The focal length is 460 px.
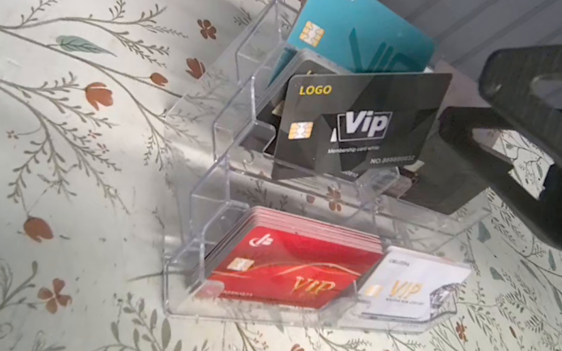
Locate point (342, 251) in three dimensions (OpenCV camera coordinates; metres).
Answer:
(0.029, 0.034, 0.233)

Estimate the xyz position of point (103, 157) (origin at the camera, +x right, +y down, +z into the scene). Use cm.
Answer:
(-8.7, -0.9, 21.9)

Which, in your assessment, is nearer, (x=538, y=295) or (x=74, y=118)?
(x=74, y=118)

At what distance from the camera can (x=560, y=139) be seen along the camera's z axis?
14.2cm

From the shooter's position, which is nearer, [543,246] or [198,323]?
[198,323]

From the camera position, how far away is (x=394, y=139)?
244 mm

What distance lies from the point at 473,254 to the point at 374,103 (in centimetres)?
27.1

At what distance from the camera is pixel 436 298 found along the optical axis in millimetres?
315

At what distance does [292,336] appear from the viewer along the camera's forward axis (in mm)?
258

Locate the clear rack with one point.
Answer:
[188,231]

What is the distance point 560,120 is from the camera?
14.2 centimetres

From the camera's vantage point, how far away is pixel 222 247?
207 millimetres

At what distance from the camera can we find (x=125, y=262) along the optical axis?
207 mm

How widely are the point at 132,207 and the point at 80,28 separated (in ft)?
0.324

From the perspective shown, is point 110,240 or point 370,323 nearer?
point 110,240

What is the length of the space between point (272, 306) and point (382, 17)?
15.1cm

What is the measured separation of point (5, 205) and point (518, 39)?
626mm

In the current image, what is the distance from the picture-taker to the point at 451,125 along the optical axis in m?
0.244
